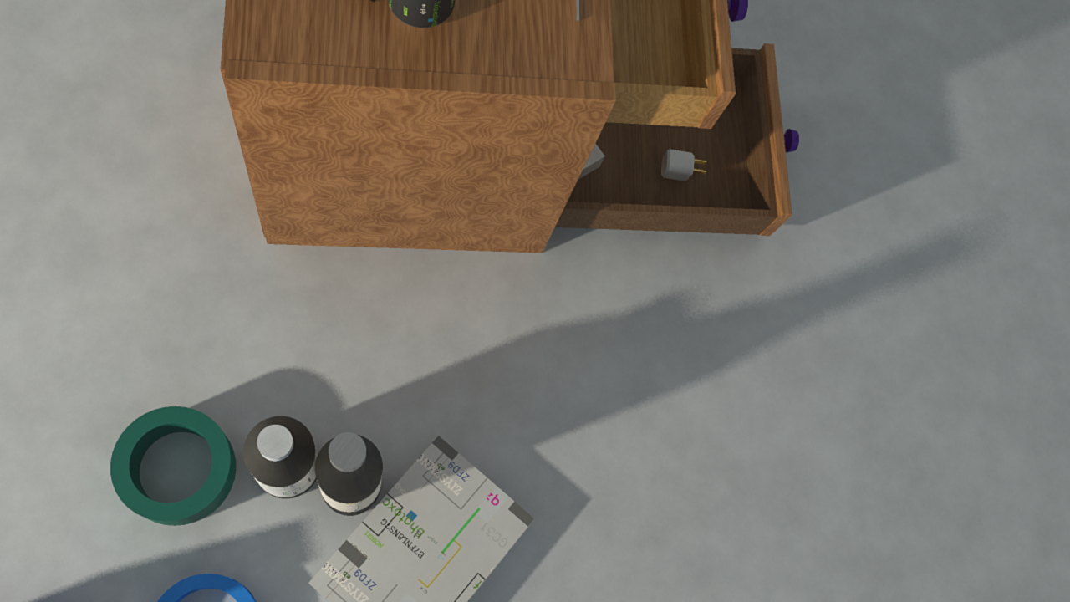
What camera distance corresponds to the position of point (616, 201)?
3.821 feet

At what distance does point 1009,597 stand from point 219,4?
1.113 meters

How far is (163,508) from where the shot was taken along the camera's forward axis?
96.2 centimetres

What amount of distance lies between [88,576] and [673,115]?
0.703 meters

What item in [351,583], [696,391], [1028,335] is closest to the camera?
[351,583]

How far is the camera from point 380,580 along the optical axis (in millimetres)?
995

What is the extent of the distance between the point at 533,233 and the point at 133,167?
17.37 inches

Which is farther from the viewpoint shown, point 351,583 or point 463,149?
point 351,583

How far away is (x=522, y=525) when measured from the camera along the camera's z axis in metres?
1.033

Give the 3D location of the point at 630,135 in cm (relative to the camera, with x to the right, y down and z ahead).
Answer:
(11.2, -19.3, 119.3)

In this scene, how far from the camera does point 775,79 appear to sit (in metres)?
1.171

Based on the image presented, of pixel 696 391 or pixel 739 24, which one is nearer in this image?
pixel 696 391

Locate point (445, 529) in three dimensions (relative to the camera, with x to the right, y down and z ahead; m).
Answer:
(-0.090, 0.229, 1.019)

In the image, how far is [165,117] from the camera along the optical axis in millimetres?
1129

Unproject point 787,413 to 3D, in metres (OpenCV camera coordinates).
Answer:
(0.284, 0.126, 1.141)

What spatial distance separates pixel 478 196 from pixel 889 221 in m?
0.543

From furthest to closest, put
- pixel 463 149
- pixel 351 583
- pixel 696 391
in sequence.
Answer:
pixel 696 391
pixel 351 583
pixel 463 149

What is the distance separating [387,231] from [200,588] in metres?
0.398

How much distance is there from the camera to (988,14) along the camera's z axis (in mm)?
1354

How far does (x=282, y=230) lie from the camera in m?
1.066

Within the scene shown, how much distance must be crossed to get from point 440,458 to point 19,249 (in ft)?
1.607

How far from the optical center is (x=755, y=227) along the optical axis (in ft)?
3.806

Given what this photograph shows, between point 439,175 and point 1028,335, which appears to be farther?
point 1028,335
